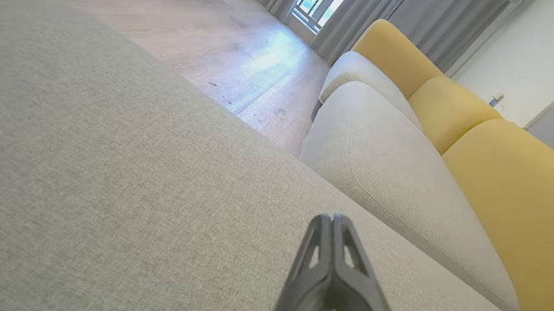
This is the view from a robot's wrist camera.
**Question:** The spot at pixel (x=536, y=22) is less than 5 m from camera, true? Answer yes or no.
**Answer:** yes

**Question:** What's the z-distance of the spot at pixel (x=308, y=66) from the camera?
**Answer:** roughly 2.79 m

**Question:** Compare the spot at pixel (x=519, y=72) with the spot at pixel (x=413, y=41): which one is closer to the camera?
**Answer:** the spot at pixel (x=519, y=72)

